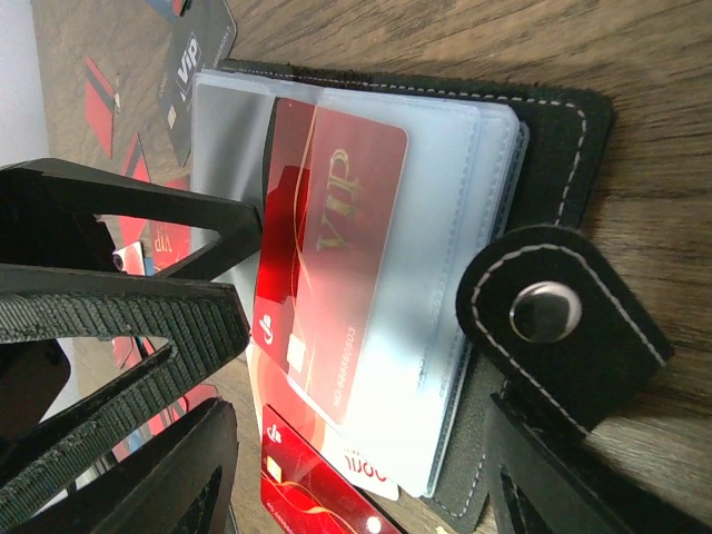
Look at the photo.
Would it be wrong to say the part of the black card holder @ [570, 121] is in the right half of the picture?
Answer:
No.
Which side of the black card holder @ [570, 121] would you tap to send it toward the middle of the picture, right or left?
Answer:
Right.
